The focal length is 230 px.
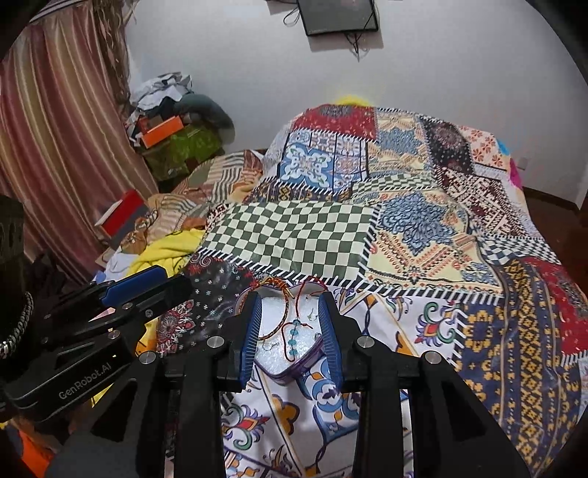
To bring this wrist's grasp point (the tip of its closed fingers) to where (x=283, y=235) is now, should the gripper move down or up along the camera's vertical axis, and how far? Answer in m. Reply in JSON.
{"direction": "up", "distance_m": 0.048}

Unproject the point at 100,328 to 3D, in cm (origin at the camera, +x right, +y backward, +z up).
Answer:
(-9.4, -7.9, -4.3)

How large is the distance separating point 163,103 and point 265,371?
156.9 centimetres

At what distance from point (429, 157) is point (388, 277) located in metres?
0.42

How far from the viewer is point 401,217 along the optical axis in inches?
9.89

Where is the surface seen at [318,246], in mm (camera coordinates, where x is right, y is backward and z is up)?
(37, -266, -4)

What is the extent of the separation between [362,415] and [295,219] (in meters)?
0.28

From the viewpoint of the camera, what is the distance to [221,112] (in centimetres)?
133.9

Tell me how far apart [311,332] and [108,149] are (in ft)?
5.99

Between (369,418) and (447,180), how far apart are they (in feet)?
1.83

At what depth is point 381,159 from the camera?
483 mm

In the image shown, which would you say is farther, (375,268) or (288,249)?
(288,249)

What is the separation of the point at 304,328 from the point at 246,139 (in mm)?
1646

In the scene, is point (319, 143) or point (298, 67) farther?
point (298, 67)

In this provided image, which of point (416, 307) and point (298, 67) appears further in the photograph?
point (298, 67)

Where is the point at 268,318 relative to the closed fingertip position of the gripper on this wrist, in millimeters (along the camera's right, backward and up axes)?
(-20, -89, -39)

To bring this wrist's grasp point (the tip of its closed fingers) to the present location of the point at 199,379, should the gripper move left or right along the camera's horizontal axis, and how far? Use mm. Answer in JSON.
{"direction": "left", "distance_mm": 28}

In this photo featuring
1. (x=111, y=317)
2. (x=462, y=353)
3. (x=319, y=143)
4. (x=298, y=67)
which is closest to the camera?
(x=111, y=317)

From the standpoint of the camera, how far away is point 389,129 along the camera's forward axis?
1.770ft

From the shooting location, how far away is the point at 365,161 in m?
0.51

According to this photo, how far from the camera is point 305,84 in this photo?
3.697 ft

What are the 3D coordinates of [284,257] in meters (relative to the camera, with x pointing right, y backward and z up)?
(-0.003, -0.282, -0.018)

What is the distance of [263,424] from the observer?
0.15 meters

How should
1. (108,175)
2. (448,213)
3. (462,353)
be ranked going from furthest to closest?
(108,175) > (448,213) > (462,353)

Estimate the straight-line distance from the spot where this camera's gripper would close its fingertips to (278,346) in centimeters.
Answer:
8.6

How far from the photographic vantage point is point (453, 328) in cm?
16.5

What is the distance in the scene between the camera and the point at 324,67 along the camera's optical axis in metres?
1.01
